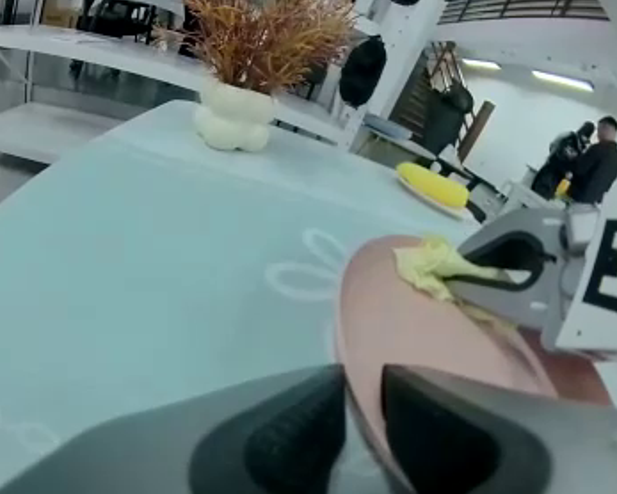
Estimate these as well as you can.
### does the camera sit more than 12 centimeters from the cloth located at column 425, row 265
Yes

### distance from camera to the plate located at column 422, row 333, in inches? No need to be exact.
Approximately 7 inches

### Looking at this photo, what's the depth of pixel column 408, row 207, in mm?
Approximately 409 millimeters

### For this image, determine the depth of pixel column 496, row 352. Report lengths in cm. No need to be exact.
Approximately 17 centimeters

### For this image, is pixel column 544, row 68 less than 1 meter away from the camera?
No

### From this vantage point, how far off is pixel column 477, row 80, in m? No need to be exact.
Approximately 4.18 meters

